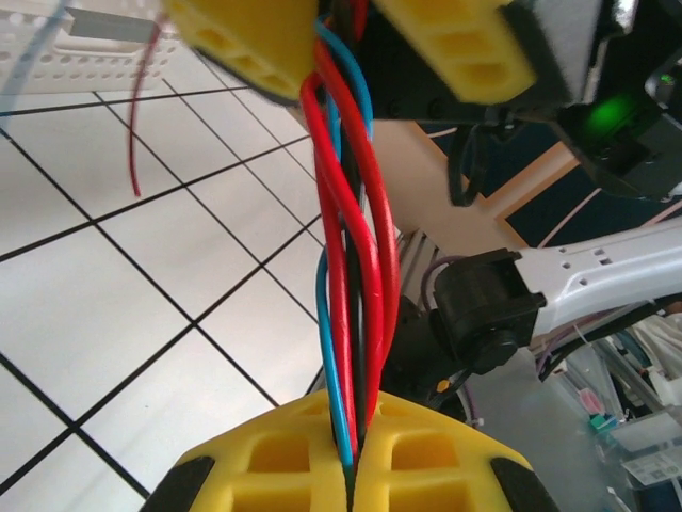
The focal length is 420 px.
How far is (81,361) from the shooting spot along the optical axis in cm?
23.5

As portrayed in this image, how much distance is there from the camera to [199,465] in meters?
0.063

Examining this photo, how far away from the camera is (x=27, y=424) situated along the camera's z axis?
0.203 m

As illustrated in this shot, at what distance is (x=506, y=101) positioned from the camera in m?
0.094

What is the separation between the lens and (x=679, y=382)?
104.0cm

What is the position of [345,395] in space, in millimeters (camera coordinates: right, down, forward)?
(1, 21, 66)

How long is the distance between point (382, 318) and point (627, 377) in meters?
1.091

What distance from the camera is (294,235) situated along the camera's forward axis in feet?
1.471

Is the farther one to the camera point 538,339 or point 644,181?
point 538,339

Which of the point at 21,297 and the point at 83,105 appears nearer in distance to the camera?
the point at 21,297

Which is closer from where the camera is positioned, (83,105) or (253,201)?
(83,105)

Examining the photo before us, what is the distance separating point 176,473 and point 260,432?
0.61 inches

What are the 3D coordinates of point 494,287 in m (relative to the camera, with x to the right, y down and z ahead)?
(0.128, 0.024, 0.344)

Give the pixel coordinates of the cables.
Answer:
(357, 257)

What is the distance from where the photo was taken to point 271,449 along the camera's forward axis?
0.073 metres

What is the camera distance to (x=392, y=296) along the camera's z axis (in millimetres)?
70

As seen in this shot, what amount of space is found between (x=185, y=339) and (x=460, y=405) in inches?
12.15

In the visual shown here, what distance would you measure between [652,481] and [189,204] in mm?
783
